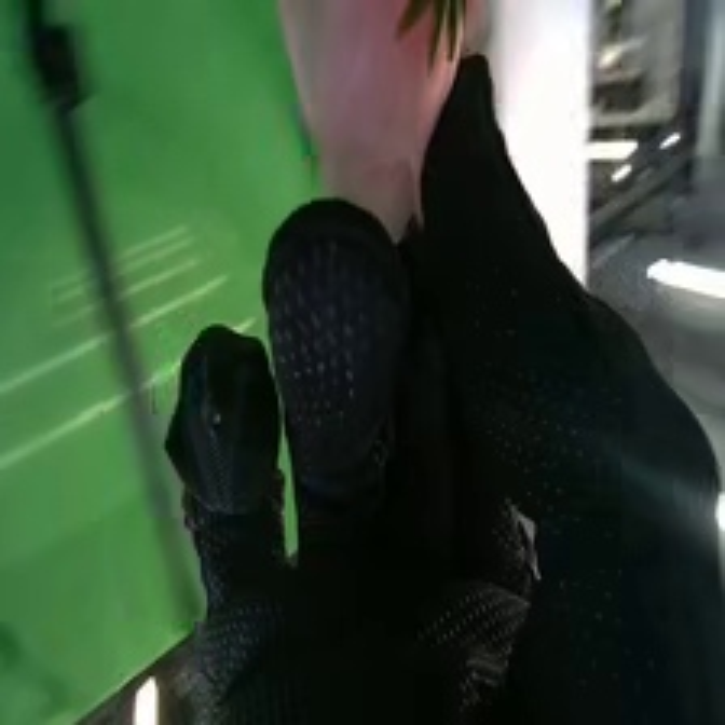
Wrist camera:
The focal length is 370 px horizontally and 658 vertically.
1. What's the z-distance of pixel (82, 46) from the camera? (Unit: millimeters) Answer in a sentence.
The camera's distance to pixel (82, 46) comes out to 276 mm.
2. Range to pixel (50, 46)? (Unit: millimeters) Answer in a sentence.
Seen from the camera, pixel (50, 46) lies at a depth of 267 mm.
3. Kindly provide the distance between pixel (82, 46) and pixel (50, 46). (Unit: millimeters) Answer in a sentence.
Pixel (82, 46) and pixel (50, 46) are 19 mm apart.
